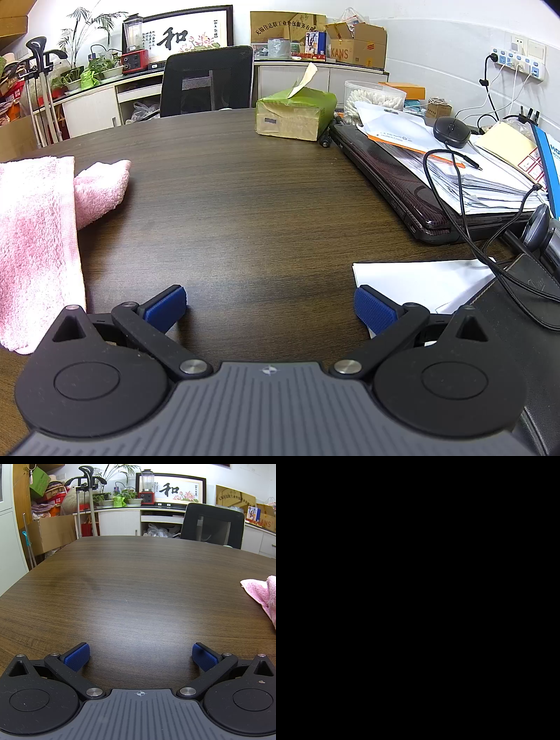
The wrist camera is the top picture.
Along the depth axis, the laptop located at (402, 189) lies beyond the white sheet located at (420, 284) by 4.4 cm.
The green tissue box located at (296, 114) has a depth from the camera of 33.8 cm.
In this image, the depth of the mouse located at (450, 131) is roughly 29.5 cm.
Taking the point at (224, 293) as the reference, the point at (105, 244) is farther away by 3.1 cm.
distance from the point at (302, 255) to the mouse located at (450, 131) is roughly 31.0 cm
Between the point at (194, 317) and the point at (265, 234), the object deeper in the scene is the point at (265, 234).
